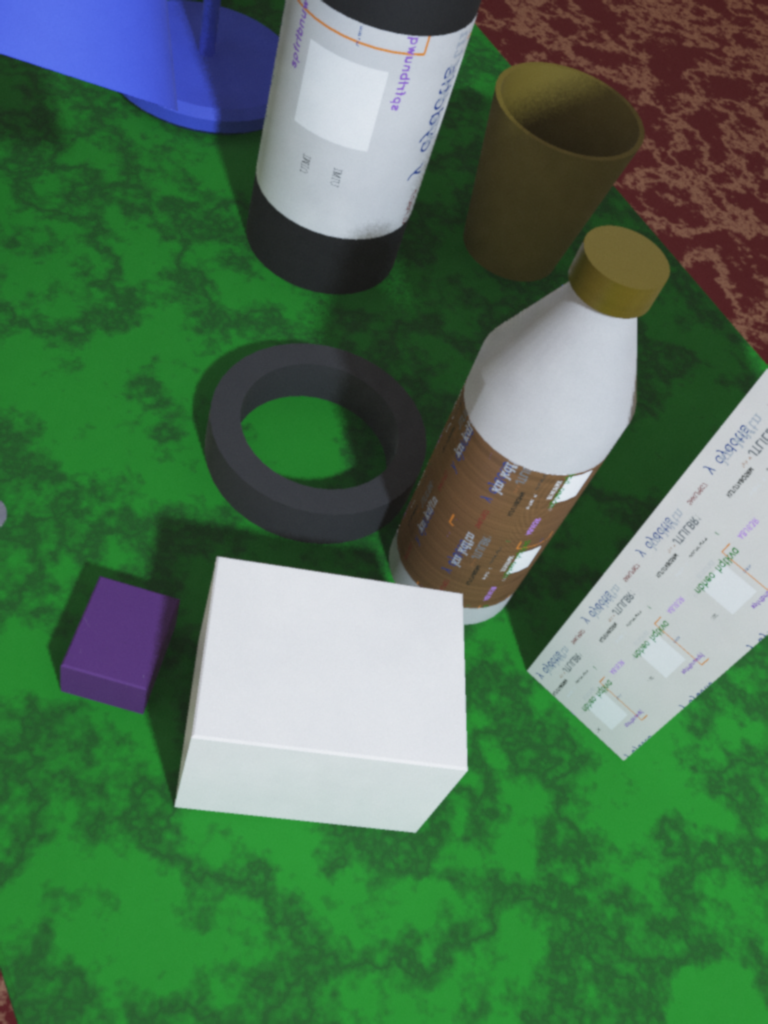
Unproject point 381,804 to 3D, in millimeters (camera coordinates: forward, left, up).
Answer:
(380, 1, -109)

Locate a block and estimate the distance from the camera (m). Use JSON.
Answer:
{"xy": [119, 645], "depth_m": 0.394}

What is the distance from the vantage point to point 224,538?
0.462 m

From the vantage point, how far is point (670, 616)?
1.252 feet

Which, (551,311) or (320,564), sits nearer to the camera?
(551,311)

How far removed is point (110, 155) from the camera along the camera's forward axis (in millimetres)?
592

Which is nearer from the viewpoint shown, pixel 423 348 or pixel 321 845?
pixel 321 845

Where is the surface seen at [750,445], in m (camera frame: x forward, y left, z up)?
(0.320, -0.114, 0.021)

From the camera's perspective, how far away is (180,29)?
650mm

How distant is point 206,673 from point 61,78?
0.441 metres

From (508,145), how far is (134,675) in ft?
1.127

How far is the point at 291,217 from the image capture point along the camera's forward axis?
1.757 feet

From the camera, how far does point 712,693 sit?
47.9 centimetres

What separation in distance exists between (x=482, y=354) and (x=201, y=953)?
236mm

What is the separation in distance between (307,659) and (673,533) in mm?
136

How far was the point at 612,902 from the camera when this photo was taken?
40.8 centimetres

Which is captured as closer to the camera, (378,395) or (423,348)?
(378,395)

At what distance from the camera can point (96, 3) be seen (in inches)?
12.32
